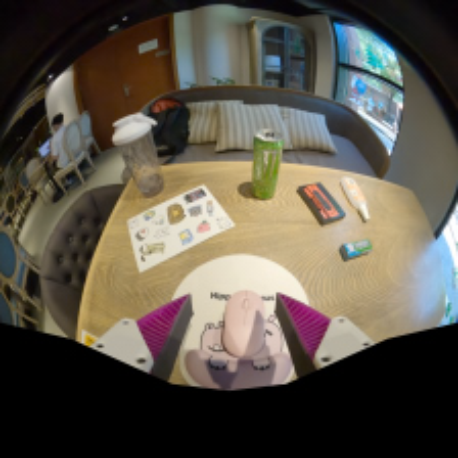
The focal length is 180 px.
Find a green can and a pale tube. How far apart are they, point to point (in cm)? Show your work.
Green can: pixel (264, 166), depth ≈ 33.3 cm
Pale tube: pixel (356, 197), depth ≈ 37.8 cm
Gap in the image plane ≈ 26.9 cm
Depth gap = 37.8 - 33.3 = 4.5 cm
Straight-line distance = sqrt(gap in the image plane^2 + depth gap^2) = sqrt(26.9^2 + 4.5^2) = 27.3 cm
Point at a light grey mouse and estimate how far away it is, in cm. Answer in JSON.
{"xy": [232, 328], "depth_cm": 23.0}
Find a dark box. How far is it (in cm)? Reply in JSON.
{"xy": [319, 201], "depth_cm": 37.8}
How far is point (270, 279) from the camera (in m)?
0.289
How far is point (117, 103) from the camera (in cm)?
199.9
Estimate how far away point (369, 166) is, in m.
0.865
